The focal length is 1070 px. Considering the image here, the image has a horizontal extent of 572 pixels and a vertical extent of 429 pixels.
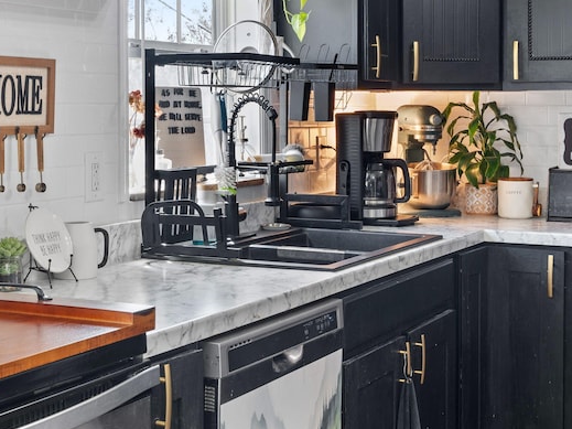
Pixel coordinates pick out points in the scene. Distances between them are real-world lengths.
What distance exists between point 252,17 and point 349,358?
156cm

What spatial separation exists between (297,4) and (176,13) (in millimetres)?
717

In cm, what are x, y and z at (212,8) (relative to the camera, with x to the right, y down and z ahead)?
(-27, -74, 383)

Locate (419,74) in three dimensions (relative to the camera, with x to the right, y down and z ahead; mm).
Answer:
(537, -563, 4297)

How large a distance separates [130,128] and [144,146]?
0.26 feet

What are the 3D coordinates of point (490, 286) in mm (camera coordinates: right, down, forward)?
(776, 271, 4050)

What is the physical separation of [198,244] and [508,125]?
1.89 m

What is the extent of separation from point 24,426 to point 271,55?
2047mm

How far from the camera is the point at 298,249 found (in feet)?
11.2

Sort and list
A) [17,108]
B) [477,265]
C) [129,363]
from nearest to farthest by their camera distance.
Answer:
[129,363] → [17,108] → [477,265]

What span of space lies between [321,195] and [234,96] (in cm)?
48

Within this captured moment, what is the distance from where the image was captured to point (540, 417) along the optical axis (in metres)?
4.06

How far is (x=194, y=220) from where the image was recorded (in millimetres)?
3146

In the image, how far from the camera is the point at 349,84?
158 inches

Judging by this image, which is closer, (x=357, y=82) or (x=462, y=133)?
(x=357, y=82)

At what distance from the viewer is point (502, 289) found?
4043 mm

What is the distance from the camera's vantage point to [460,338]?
3848 millimetres

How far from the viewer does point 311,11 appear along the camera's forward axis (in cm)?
413

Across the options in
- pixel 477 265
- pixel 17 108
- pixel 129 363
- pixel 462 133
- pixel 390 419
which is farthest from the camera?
pixel 462 133

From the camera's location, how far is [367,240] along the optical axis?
3.84 metres

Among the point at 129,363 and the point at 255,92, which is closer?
the point at 129,363

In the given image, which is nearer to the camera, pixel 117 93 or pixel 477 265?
pixel 117 93

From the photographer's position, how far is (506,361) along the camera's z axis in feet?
13.4
